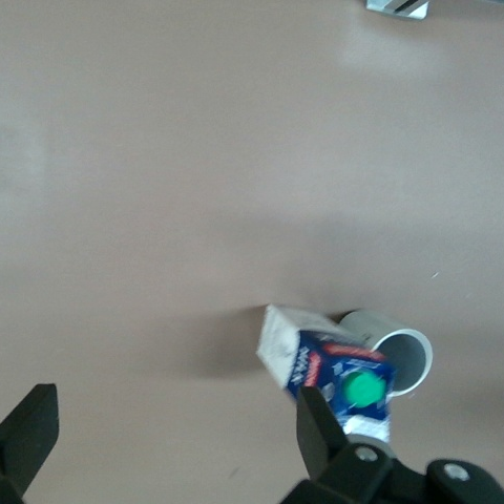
- Looking down from my wrist, is the round green cap off to my left?
- no
- The round green cap — how far ahead of the fingertips along the approach axis (inches)?
- 7.6 in
